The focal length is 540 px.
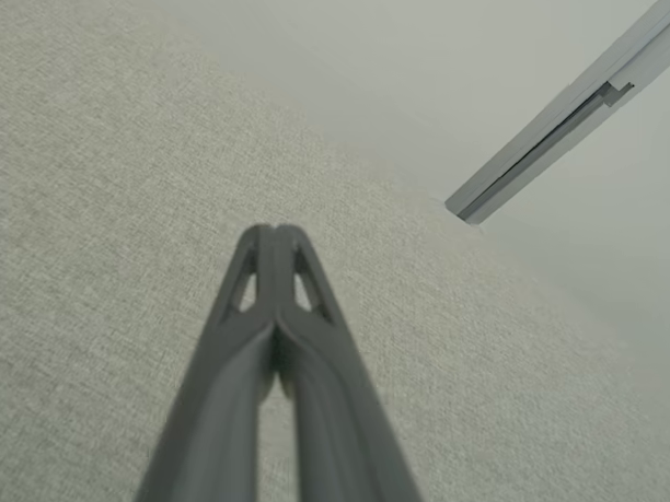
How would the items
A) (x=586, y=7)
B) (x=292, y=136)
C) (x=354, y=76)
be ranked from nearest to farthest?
(x=292, y=136), (x=586, y=7), (x=354, y=76)

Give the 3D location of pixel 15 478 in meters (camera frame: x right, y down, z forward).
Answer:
(-0.090, 0.065, 0.148)

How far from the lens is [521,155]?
2.371ft

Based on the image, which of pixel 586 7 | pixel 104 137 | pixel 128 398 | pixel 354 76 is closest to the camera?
pixel 128 398

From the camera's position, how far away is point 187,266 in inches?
9.06

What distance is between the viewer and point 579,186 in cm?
73.6

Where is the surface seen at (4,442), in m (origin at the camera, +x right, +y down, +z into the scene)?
(-0.096, 0.056, 0.151)

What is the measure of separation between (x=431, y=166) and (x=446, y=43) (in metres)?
0.170

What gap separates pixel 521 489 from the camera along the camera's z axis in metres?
0.268

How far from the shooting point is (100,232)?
0.700 ft

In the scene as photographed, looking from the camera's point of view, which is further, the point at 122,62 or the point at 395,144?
the point at 395,144

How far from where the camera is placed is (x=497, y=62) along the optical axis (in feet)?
2.136

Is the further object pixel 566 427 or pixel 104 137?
pixel 566 427

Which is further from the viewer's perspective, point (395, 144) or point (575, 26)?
point (395, 144)

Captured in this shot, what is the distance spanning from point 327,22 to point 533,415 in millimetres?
517

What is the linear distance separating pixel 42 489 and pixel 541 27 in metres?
0.657

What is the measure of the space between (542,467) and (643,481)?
0.315ft

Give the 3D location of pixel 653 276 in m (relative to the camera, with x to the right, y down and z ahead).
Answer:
(0.450, 0.034, 0.801)

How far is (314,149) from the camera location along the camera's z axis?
38.0cm

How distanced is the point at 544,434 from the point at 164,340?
8.47 inches

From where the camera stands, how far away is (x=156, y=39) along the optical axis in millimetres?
358

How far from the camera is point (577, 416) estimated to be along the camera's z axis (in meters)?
0.343

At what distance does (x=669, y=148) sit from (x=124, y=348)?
0.717 meters
